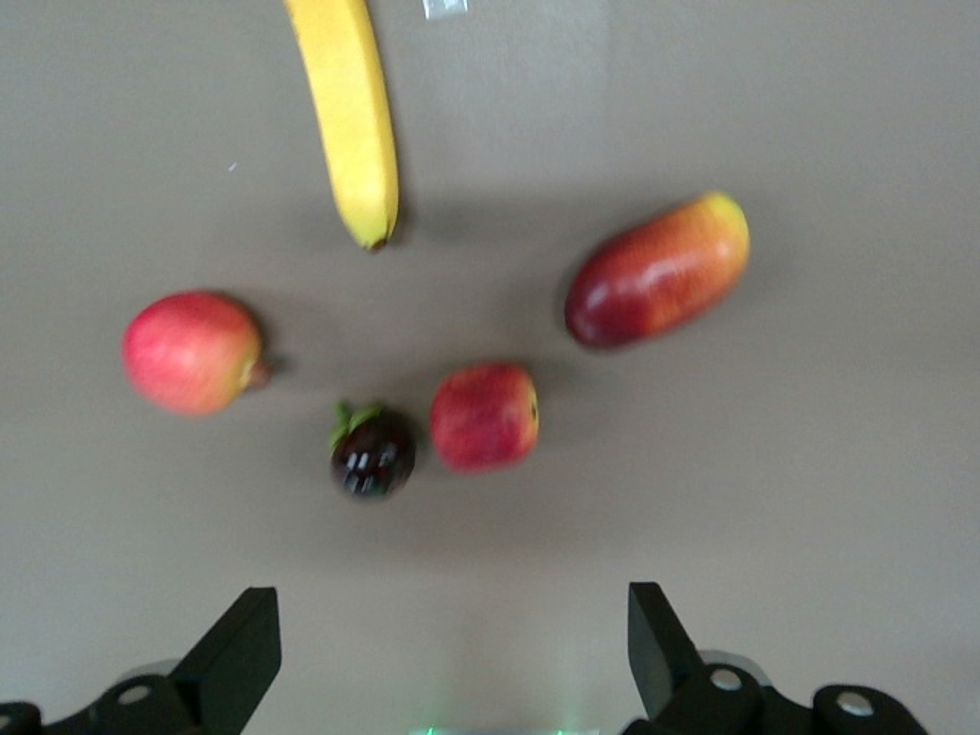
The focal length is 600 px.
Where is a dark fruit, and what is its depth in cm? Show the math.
Position in the image: (372, 440)
Edge pixels: (373, 406), (373, 496)
Size in pixels = 496 − 406 = 90 px
Actual size ≈ 6.3 cm
Distance from the camera = focal length × actual size / size in pixels = 600 × 6.3 / 90 = 42.0 cm
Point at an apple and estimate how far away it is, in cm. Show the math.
Position in the image: (484, 406)
Edge pixels: (431, 418), (538, 418)
Size in pixels = 538 − 431 = 107 px
Actual size ≈ 6.9 cm
Distance from the camera = focal length × actual size / size in pixels = 600 × 6.9 / 107 = 38.7 cm
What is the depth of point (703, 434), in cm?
43.9
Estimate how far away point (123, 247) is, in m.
0.394
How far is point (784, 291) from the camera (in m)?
0.390
